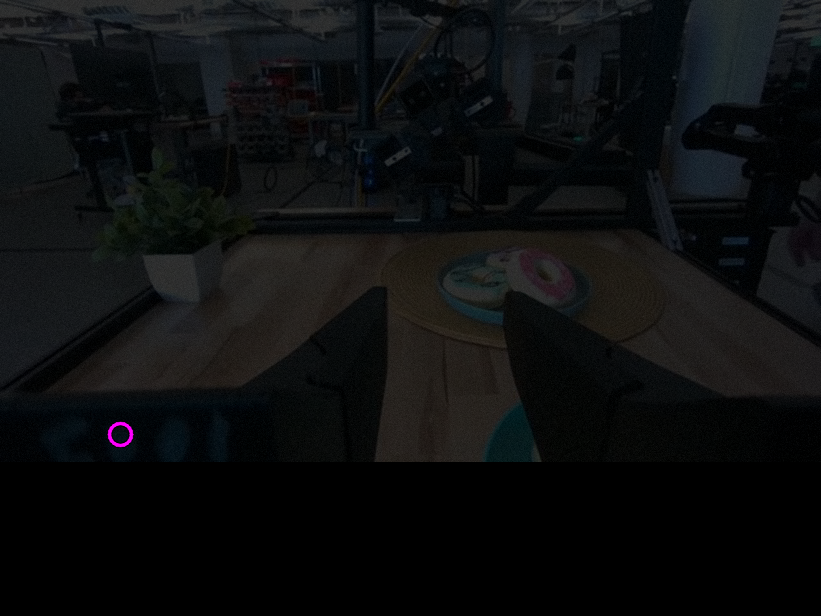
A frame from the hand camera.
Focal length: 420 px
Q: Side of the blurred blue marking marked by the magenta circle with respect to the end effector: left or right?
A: left
